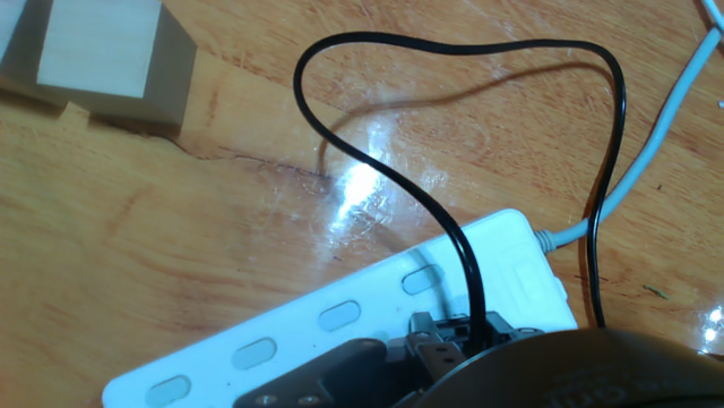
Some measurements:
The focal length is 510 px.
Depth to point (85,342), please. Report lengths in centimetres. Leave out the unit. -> 27.0
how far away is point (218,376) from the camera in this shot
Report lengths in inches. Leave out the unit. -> 9.3
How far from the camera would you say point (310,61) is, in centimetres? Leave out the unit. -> 28.9
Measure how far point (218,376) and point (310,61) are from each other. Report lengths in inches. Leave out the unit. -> 6.8
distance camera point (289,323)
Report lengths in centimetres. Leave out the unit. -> 23.8
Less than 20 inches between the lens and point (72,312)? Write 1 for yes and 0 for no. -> 1
